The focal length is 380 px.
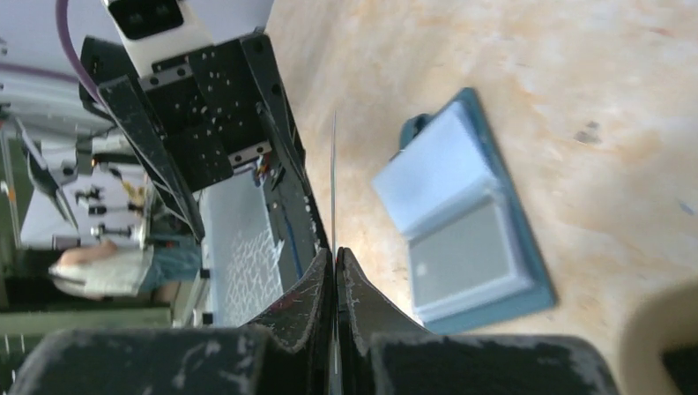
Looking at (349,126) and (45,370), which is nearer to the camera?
(45,370)

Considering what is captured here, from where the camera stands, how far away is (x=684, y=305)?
0.149 m

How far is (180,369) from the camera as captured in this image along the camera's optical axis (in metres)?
0.031

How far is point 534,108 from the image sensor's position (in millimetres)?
234

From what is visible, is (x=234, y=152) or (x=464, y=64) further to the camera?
(x=234, y=152)

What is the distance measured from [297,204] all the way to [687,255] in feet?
1.392

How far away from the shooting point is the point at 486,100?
26.6 cm

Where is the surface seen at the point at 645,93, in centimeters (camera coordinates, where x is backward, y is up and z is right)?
(-18.3, 5.0, 14.3)

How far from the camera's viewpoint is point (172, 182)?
0.252m

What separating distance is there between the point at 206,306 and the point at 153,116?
0.762 metres

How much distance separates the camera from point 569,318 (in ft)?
0.664

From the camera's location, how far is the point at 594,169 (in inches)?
7.84

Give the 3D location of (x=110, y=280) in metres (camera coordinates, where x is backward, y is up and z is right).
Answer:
(-2.568, -0.570, -1.633)

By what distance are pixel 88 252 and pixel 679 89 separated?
2.951m

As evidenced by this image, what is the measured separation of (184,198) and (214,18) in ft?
2.155

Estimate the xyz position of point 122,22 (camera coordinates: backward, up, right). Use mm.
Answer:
(-250, 116, -149)

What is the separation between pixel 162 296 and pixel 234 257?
6725 mm

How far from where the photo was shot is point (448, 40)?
11.99 inches

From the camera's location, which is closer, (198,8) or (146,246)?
(198,8)

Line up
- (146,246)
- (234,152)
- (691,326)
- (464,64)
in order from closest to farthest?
(691,326), (464,64), (234,152), (146,246)

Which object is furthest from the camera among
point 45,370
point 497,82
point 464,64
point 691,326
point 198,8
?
point 198,8

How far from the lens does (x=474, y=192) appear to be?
253mm

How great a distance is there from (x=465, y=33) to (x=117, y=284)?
2994 millimetres
